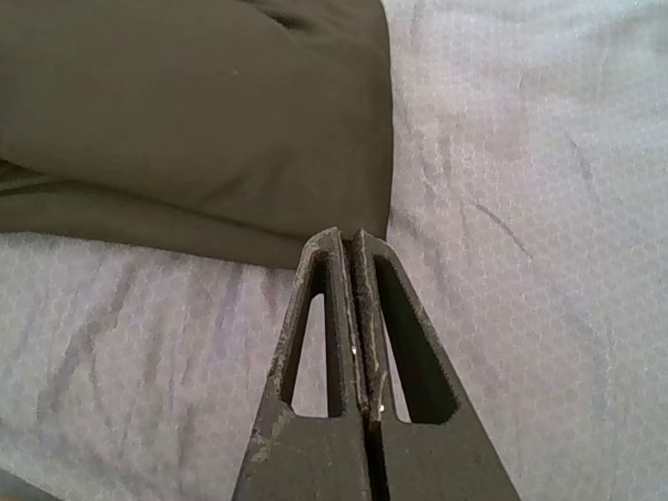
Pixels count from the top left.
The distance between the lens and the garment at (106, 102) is 26.1 centimetres.
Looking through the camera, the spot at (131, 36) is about 27.7 centimetres away.
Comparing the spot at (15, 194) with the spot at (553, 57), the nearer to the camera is the spot at (15, 194).
